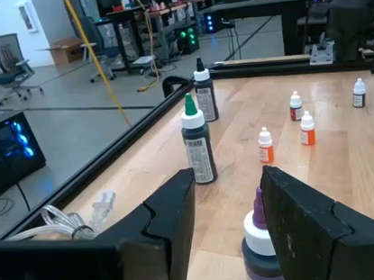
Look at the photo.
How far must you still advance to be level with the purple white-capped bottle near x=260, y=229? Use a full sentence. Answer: The gripper's remaining advance to be level with the purple white-capped bottle near x=260, y=229 is 7.8cm.
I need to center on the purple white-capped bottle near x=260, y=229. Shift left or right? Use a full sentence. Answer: In the photo, the purple white-capped bottle near x=260, y=229 is found to the right of the gripper.
